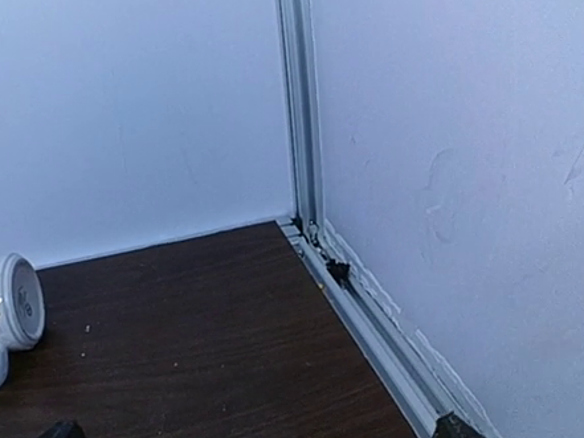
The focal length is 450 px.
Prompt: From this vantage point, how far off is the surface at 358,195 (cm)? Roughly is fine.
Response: 45 cm

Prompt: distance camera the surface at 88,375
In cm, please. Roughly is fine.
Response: 32 cm

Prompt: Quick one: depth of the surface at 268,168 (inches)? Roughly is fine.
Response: 22 in

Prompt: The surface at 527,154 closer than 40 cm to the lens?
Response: yep

